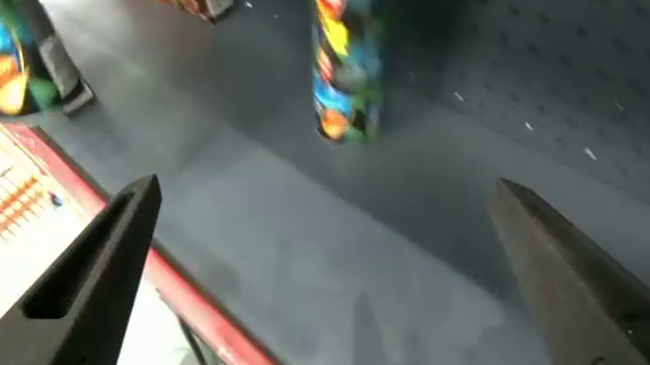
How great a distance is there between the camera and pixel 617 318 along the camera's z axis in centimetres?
7.9

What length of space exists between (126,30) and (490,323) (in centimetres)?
56.7

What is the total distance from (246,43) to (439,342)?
1.324 ft

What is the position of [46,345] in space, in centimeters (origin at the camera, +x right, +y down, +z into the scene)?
(-4.5, 2.6, 6.5)

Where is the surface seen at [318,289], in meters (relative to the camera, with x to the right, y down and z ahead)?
(-0.006, 0.090, 0.354)

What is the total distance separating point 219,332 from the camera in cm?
34.1

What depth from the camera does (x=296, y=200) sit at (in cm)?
40.5

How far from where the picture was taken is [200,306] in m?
0.349

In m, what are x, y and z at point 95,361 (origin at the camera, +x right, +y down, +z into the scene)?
(-0.044, 0.034, 0.077)

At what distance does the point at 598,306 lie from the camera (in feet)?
0.268

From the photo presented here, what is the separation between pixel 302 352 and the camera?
0.324 m

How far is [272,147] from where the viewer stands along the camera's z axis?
0.440 meters

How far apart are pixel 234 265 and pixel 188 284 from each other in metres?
0.042

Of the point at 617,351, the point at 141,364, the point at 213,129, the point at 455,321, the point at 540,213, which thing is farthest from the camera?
the point at 141,364

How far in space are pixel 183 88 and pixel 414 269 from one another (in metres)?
0.334

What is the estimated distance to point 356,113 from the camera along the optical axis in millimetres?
411

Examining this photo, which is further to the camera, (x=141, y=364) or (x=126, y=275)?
(x=141, y=364)

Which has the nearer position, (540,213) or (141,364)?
(540,213)

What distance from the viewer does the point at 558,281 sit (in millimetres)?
94

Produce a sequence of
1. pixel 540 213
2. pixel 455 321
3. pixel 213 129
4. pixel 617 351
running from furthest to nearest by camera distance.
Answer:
pixel 213 129
pixel 455 321
pixel 540 213
pixel 617 351

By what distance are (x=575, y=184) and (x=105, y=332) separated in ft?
1.378

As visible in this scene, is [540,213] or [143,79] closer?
[540,213]

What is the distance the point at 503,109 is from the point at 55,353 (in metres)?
0.418
